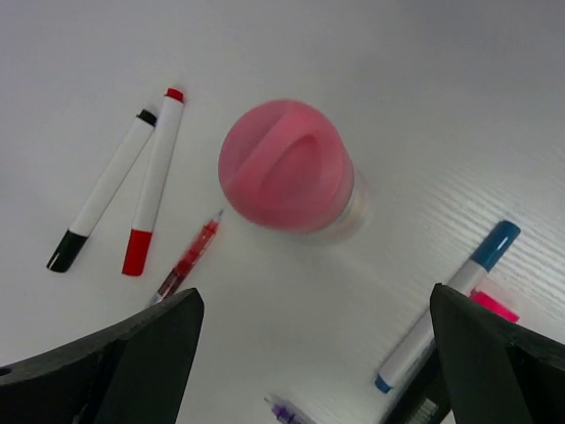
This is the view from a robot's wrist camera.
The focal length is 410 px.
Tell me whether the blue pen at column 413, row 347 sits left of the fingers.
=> no
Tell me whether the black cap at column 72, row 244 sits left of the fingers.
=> yes
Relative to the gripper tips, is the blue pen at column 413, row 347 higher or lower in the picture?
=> lower
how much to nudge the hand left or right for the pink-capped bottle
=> 0.7cm to the left
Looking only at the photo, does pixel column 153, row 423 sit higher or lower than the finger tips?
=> lower
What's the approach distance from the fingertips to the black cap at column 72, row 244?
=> 8.8cm
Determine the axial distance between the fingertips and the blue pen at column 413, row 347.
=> 2.4cm
